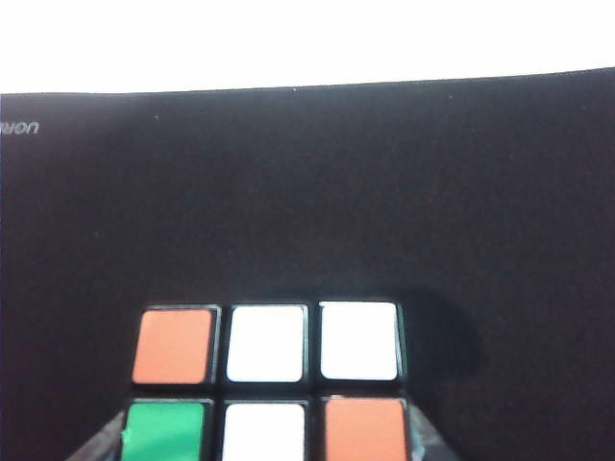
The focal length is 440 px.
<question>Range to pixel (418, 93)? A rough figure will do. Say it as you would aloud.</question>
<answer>nineteen centimetres</answer>
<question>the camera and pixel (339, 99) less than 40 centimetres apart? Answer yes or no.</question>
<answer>yes</answer>
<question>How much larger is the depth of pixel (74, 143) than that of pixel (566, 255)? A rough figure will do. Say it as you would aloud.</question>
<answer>five centimetres</answer>
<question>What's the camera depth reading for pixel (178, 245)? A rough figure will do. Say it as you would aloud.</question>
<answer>seventeen centimetres</answer>
